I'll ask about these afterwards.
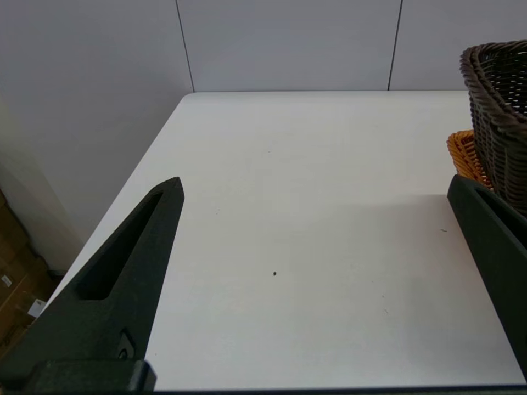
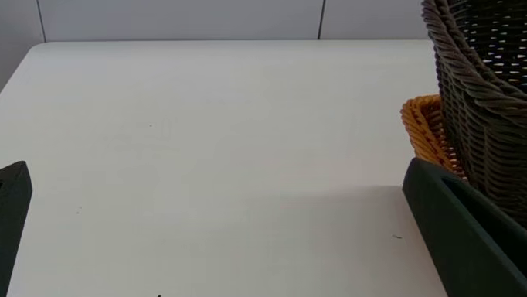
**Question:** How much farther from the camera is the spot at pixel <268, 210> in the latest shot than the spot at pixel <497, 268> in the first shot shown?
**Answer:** 34.9 cm

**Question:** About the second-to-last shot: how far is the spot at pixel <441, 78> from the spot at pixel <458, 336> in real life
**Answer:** 55.2 cm

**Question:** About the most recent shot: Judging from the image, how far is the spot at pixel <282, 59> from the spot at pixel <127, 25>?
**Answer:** 22.4 cm

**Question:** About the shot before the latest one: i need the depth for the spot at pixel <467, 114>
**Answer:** 60.8 cm

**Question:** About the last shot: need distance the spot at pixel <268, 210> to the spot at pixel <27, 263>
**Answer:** 20.7 cm

